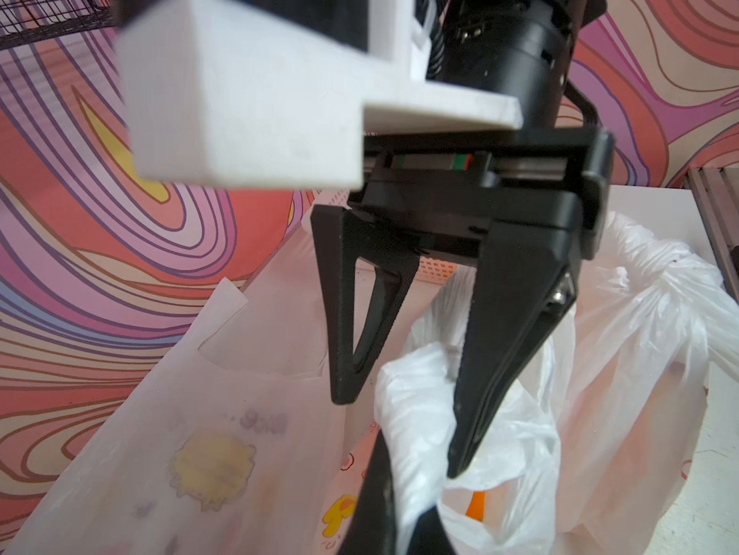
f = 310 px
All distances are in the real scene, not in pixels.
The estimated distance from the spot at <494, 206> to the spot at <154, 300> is 55.0 cm.
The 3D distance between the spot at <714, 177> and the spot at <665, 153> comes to 8.4 cm.
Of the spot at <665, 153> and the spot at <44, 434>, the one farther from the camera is the spot at <665, 153>.
